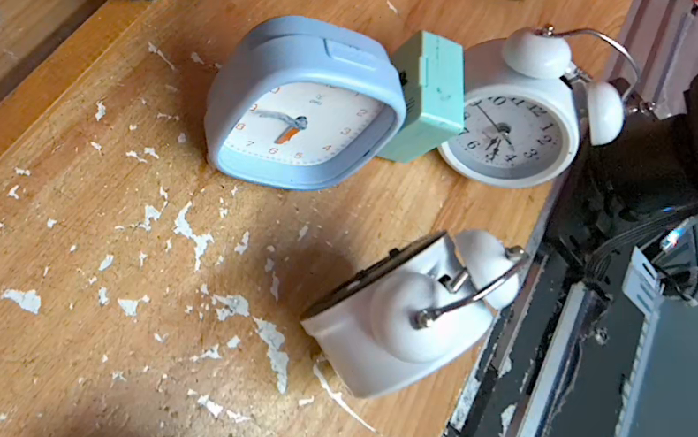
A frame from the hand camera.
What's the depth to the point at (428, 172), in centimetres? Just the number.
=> 44.2
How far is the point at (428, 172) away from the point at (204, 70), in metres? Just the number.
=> 0.174
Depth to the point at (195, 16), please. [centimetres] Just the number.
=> 34.8
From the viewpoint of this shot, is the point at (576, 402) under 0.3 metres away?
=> no
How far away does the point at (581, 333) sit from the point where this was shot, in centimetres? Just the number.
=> 50.1
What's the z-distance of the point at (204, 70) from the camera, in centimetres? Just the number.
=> 34.4
